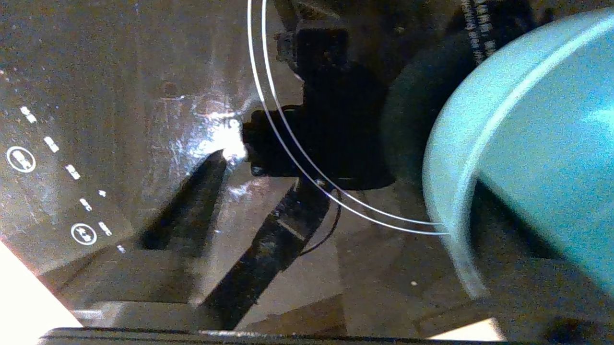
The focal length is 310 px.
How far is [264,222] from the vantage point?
0.157 meters

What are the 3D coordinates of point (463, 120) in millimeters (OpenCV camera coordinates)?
(57, -21, 115)

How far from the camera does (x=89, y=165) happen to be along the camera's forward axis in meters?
0.143

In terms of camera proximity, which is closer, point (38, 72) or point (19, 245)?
point (38, 72)

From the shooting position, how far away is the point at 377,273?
0.574ft

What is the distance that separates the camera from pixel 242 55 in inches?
4.99

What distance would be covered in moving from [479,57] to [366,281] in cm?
12.6

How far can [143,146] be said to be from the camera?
0.141 metres

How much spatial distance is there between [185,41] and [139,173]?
2.54 inches

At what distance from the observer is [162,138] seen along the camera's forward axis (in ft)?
0.456

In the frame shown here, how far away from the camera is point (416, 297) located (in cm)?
18.3

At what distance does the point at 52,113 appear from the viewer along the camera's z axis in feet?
0.435

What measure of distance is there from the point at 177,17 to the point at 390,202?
0.124m

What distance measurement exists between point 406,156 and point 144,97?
12.0cm

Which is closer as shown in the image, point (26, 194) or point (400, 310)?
point (26, 194)

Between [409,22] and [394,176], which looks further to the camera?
[394,176]

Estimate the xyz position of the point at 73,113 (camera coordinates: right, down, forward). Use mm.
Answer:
(-101, -28, 133)
